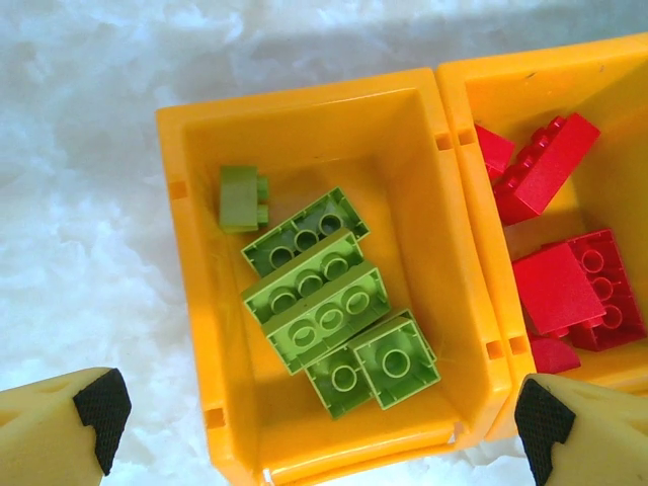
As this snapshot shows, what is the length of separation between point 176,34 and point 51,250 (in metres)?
0.151

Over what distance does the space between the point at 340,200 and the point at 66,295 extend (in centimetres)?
16.5

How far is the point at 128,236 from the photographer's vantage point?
9.11 inches

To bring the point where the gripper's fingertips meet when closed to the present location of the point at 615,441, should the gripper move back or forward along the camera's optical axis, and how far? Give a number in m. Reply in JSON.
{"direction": "back", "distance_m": 0.029}

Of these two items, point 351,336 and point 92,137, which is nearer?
point 351,336

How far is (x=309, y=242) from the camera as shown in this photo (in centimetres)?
21.9

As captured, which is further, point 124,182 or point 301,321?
point 124,182

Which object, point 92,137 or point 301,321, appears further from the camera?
point 92,137

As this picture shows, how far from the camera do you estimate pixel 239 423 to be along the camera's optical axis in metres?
0.164

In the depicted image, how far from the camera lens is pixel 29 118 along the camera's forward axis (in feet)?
0.772

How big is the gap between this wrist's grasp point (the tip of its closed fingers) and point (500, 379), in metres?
0.099

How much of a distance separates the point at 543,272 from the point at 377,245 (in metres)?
0.089

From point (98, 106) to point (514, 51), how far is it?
10.61 inches

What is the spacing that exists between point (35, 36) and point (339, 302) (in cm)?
24.4

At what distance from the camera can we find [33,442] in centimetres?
6.6

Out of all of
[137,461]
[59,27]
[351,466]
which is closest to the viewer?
[351,466]

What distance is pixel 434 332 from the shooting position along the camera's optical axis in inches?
8.20

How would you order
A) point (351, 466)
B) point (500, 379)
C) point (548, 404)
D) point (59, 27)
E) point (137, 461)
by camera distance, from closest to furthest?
point (548, 404), point (500, 379), point (351, 466), point (137, 461), point (59, 27)

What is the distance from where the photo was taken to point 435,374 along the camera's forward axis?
0.187 metres

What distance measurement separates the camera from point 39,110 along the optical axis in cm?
23.6

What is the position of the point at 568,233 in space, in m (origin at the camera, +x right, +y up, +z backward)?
(0.158, 0.008, -0.248)

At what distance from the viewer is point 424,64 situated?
257mm

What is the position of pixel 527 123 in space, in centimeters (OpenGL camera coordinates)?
(12.7, 7.4, -23.9)

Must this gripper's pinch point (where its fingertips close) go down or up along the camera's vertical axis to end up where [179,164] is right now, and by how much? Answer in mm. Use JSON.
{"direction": "up", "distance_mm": 67}

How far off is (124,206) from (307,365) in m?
0.141

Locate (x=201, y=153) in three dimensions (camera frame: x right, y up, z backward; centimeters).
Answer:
(-5.3, 4.3, -18.3)

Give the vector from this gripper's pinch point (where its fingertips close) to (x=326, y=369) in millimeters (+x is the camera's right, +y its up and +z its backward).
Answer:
(4, -30, -117)
